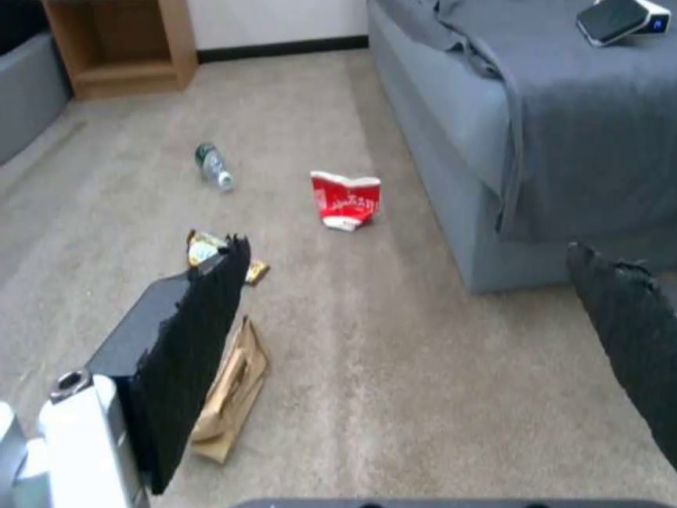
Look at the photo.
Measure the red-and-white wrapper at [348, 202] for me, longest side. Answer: 14.9 cm
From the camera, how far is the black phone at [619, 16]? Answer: 62.6 cm
